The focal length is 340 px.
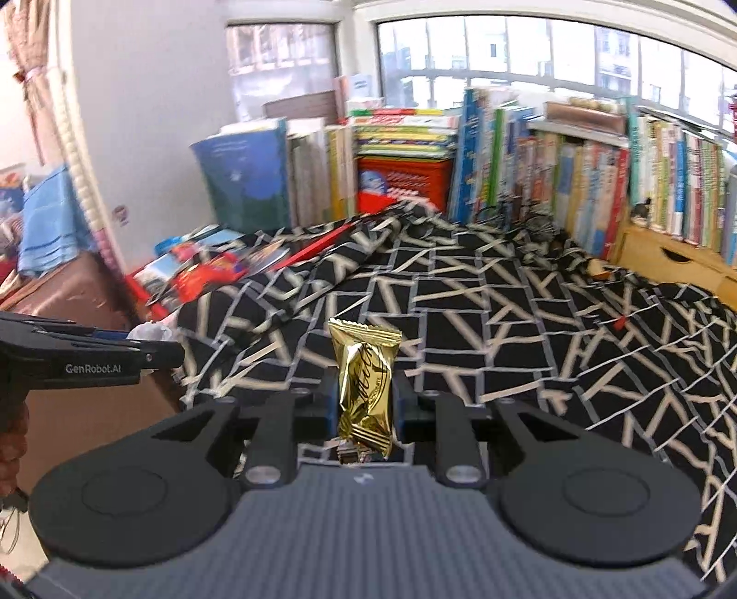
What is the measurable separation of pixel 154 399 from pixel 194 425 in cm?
73.6

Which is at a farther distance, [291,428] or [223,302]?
[223,302]

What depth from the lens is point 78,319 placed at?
46.1cm

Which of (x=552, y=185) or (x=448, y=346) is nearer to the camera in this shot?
(x=448, y=346)

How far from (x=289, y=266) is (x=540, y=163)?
509 mm

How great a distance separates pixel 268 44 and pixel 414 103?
0.49 metres

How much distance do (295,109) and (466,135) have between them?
45.0 cm

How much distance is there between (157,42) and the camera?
17.28 inches

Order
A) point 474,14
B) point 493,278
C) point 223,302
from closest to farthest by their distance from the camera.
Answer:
1. point 223,302
2. point 493,278
3. point 474,14

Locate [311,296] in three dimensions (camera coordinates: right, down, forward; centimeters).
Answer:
(-7.7, 0.6, 50.5)

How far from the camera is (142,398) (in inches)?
24.02

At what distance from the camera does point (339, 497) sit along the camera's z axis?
0.05m

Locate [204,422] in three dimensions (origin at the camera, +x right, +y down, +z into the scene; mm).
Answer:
(-40, 32, 74)

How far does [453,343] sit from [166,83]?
0.69 metres

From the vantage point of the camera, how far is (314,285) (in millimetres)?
512

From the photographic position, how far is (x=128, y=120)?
0.46m

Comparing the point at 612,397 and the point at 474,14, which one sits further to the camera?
the point at 474,14

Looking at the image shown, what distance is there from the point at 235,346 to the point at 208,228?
0.36 m

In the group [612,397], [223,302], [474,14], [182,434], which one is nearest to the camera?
[182,434]

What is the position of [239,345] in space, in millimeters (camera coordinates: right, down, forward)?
(-164, 70, 430)

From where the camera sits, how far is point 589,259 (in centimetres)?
52.9

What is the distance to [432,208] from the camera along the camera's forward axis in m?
0.69

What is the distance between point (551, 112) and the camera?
521 mm
